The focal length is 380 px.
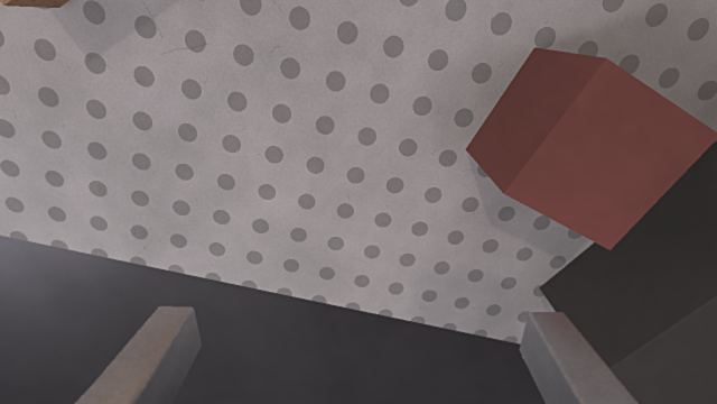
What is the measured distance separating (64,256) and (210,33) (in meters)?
0.14

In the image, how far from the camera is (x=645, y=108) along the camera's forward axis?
11.7 centimetres

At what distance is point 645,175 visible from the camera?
127 millimetres

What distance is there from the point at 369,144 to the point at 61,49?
0.13 meters

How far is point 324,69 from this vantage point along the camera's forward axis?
158 mm

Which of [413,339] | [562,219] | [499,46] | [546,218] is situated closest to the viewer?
[562,219]

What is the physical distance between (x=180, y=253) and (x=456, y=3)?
17.4 centimetres

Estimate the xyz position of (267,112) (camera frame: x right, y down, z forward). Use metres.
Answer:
(-0.040, -0.039, 0.165)

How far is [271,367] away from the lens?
23.3 centimetres

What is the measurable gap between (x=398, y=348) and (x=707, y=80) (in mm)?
199

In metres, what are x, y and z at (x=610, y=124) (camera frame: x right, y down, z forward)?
(0.079, -0.025, 0.119)

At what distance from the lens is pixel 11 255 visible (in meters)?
0.20

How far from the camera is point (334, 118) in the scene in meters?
0.17

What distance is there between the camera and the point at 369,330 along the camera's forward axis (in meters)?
0.22

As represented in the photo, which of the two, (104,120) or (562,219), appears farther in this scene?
(104,120)

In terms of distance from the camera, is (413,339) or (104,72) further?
(413,339)

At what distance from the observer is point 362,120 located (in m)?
0.17

